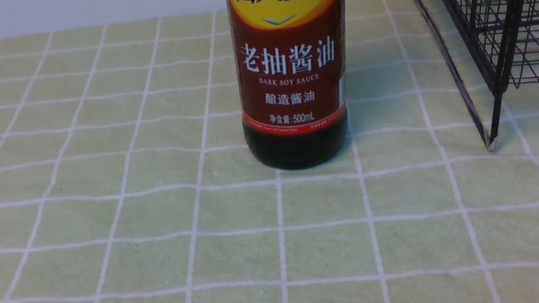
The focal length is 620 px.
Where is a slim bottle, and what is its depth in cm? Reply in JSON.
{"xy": [291, 65], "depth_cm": 31.5}
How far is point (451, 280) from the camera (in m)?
0.298
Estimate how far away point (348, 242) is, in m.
0.323
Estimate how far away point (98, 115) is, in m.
0.439
